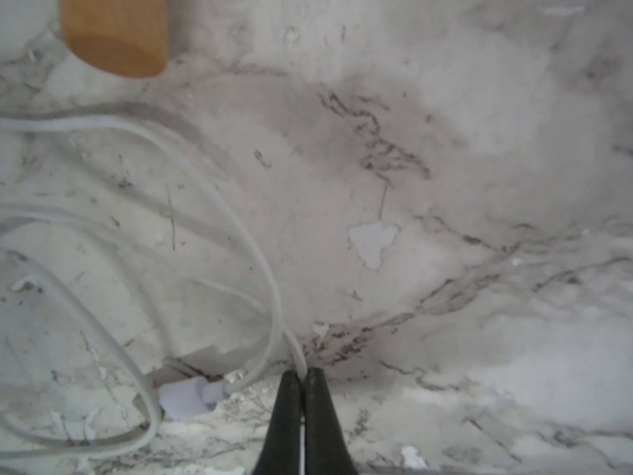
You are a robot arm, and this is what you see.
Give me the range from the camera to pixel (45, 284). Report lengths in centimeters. The depth is 8.9 centimeters.
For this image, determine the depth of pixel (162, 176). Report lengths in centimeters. Around 8.5 centimeters.
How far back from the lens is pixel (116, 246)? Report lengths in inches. Roughly 3.5 inches.
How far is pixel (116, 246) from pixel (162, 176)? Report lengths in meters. The distance is about 0.029 meters.
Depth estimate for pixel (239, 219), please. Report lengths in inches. Estimated at 3.5 inches.
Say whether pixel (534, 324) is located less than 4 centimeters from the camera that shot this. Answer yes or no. No.
